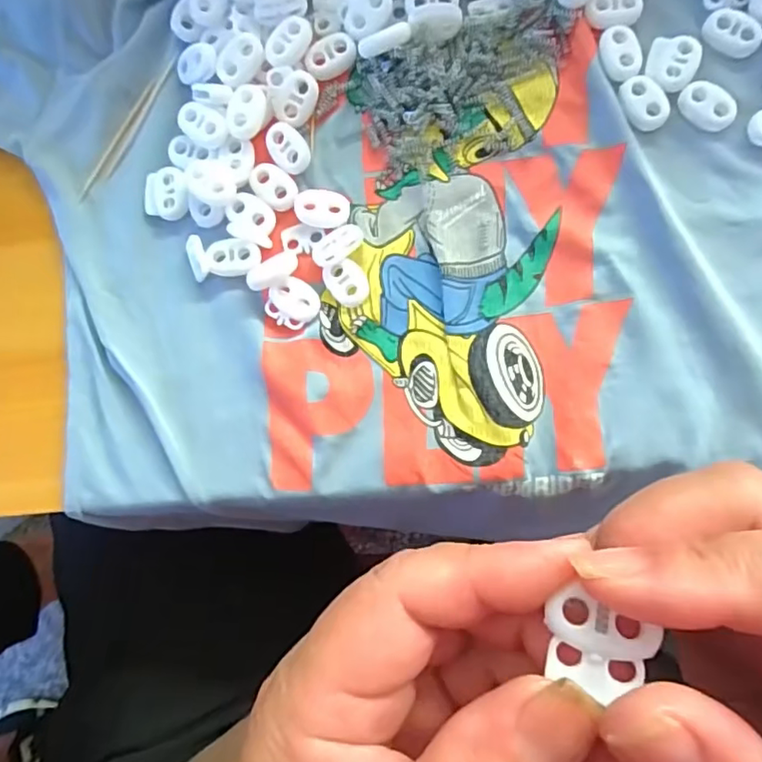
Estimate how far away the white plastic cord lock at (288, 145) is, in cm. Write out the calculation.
Opposite edges: (268, 129), (307, 167)
Real span ≈ 2.3 cm
Span in the image = √((307 − 268)² + (167 − 129)²) = 54 px
Focal length ≈ 580 px
Depth = focal length × real span / span in the image = 580 × 2.3 / 54 = 24.7 cm
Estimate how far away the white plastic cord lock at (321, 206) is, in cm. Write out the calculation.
Opposite edges: (293, 209), (350, 209)
Real span ≈ 2.3 cm
Span in the image = 350 − 293 = 57 px
Depth = focal length × real span / span in the image = 580 × 2.3 / 57 = 23.4 cm
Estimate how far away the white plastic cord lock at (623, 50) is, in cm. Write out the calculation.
Opposite edges: (620, 25), (620, 83)
Real span ≈ 2.3 cm
Span in the image = 83 − 25 = 58 px
Depth = focal length × real span / span in the image = 580 × 2.3 / 58 = 23.0 cm
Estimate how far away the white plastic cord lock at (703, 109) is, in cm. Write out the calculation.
Opposite edges: (683, 89), (731, 123)
Real span ≈ 2.3 cm
Span in the image = √((731 − 683)² + (123 − 89)²) = 59 px
Depth = focal length × real span / span in the image = 580 × 2.3 / 59 = 22.6 cm
